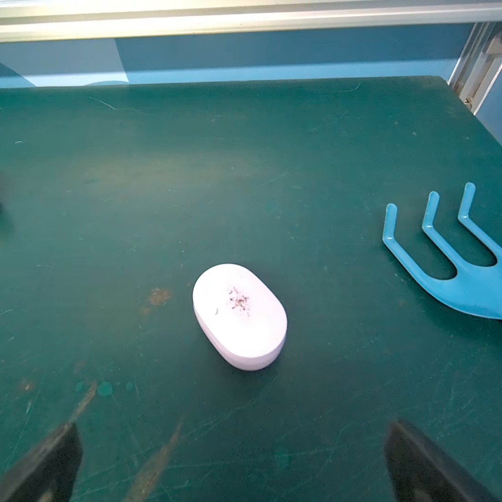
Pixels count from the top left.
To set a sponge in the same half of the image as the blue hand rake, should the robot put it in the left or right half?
right
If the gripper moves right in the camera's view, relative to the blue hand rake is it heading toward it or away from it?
toward it
